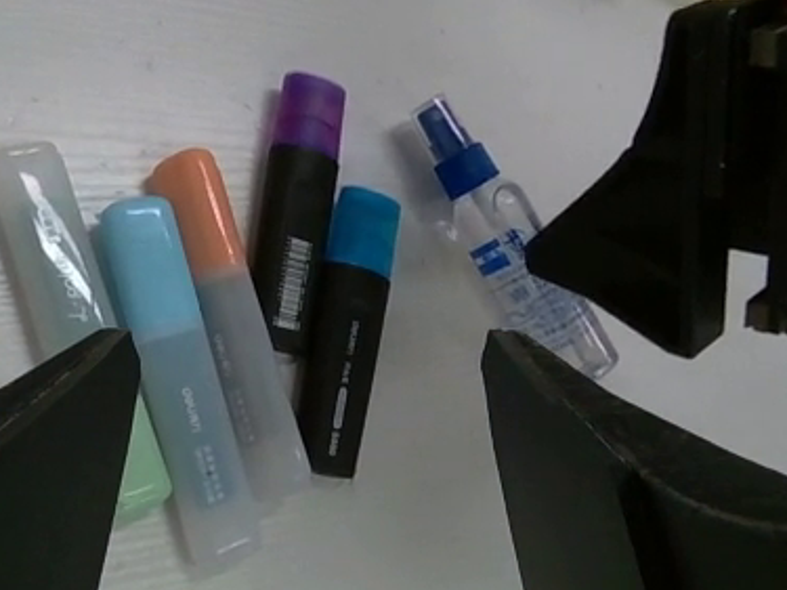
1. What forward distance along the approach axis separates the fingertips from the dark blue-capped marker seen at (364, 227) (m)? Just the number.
0.119
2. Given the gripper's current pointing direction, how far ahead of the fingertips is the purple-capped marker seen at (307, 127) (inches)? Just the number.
5.8
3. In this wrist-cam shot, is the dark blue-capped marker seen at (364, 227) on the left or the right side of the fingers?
right
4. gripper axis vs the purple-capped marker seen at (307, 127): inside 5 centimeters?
nope
